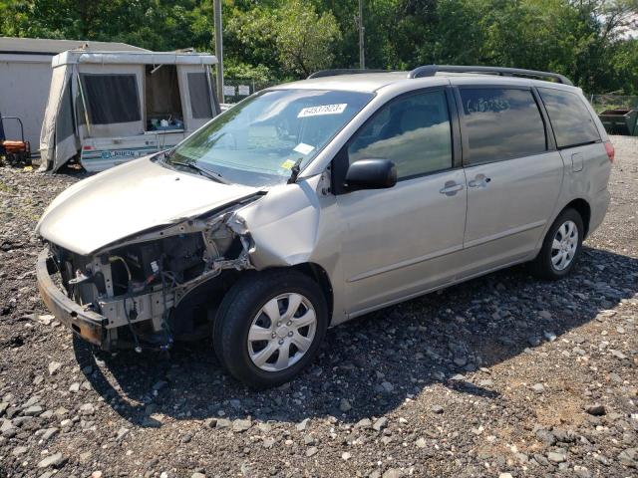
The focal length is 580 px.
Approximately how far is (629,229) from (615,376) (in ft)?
13.8

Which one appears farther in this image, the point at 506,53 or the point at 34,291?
the point at 506,53

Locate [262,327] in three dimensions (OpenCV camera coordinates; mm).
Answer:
(-334, 523, 3424)

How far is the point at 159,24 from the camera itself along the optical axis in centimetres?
2694

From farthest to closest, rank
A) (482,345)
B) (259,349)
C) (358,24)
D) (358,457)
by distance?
(358,24), (482,345), (259,349), (358,457)

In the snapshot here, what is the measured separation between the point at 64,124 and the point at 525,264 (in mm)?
9471

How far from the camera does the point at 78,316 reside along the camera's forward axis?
3.17 metres

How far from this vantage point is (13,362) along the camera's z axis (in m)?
3.77

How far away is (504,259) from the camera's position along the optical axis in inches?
190

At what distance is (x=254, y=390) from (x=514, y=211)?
259 cm

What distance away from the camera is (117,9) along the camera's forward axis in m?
25.3

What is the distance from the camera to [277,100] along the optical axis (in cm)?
445

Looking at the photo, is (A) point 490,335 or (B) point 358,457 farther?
(A) point 490,335

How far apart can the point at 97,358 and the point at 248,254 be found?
4.62 feet

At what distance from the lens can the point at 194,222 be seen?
10.4 ft

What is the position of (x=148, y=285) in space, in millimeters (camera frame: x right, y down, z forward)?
(-975, 264, 3297)

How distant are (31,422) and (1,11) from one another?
88.1 ft

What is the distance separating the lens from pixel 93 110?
1138 centimetres

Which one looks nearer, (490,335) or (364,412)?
(364,412)

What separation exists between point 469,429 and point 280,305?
128cm

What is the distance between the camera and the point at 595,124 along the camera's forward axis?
5605 millimetres

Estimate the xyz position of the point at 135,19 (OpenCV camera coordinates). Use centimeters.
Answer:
(-812, -970, 2550)

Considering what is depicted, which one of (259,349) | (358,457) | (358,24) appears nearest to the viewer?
(358,457)
